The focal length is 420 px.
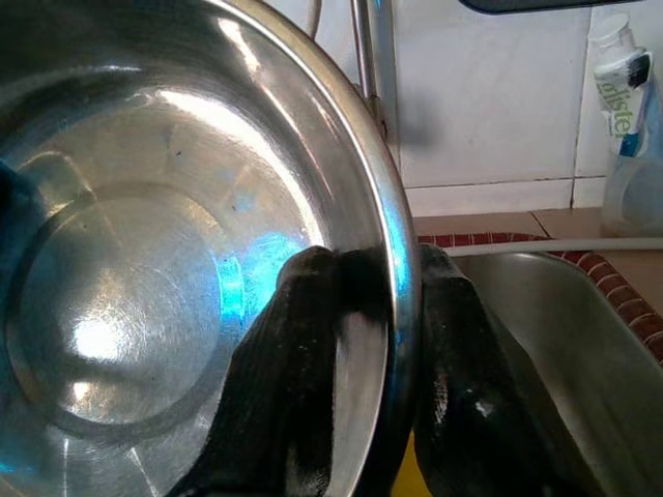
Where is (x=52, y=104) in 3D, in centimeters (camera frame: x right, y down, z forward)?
(-8.7, -4.3, 12.9)

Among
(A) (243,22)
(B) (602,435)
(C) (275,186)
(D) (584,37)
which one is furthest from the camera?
(D) (584,37)

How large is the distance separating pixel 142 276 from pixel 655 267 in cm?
39.2

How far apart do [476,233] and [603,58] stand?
191 mm

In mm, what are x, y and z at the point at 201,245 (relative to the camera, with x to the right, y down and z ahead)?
(-39, 1, 124)

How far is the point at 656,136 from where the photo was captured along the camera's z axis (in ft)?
1.148

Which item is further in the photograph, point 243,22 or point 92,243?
point 92,243

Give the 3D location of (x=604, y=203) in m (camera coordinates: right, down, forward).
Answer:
(0.262, -0.038, 0.397)

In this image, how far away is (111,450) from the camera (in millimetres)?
123

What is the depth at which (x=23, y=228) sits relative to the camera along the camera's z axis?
5.25 inches

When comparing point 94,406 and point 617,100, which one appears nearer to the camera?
point 94,406

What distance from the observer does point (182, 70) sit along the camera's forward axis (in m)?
0.117

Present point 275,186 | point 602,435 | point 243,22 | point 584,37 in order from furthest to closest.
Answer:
point 584,37, point 602,435, point 275,186, point 243,22

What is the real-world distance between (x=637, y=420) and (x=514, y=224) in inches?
8.91

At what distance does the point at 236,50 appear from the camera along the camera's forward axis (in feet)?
0.318

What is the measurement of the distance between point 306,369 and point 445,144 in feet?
1.499

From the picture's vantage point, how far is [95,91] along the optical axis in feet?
0.420

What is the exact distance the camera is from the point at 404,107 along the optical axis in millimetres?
471

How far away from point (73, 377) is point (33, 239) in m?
0.046

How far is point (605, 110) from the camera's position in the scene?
373 mm

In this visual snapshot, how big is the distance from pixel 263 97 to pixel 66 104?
0.070 meters

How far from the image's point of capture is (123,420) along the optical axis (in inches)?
4.89
